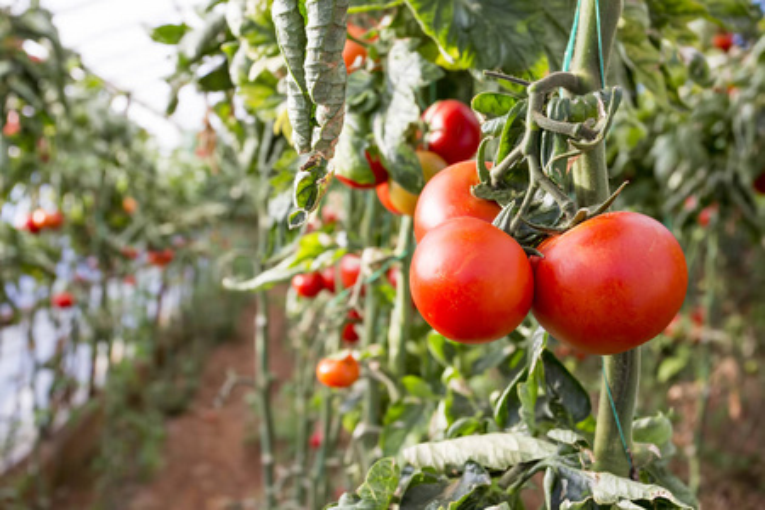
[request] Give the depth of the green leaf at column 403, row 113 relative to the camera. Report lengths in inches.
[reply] Around 20.5 inches
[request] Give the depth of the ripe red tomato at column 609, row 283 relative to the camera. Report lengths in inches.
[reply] Around 14.3 inches
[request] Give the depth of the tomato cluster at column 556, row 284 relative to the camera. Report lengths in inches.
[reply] Around 14.6 inches
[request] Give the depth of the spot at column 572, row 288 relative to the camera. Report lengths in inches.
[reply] Around 14.4 inches
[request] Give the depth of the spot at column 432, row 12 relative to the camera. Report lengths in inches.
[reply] Around 19.1 inches
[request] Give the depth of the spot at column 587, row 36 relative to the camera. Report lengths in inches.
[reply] Around 16.1 inches
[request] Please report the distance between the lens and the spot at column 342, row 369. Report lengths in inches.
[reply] Around 26.3 inches
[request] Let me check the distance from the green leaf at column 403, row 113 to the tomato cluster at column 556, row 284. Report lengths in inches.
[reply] Around 7.6 inches
